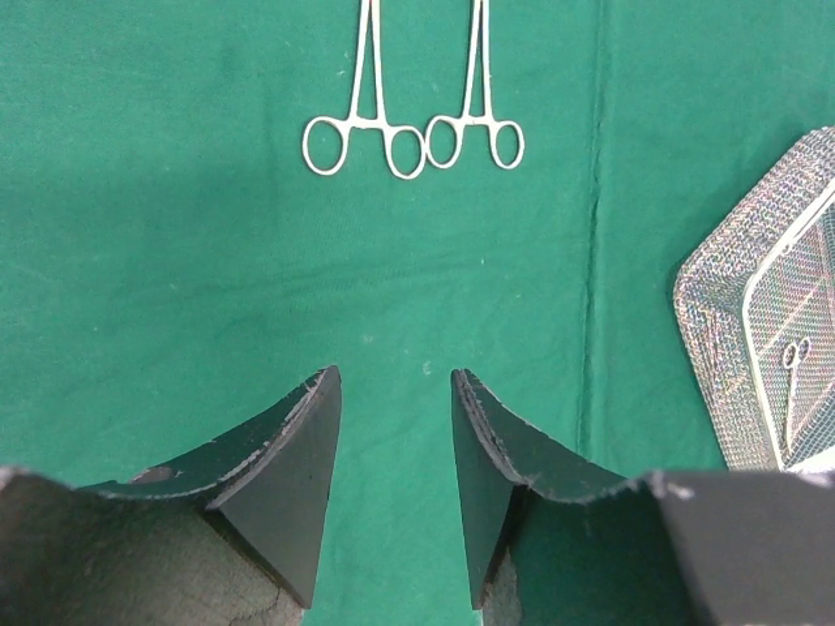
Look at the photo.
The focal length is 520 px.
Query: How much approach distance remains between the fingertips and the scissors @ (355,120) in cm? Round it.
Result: Around 16 cm
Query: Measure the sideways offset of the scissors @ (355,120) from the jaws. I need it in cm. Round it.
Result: Left 3 cm
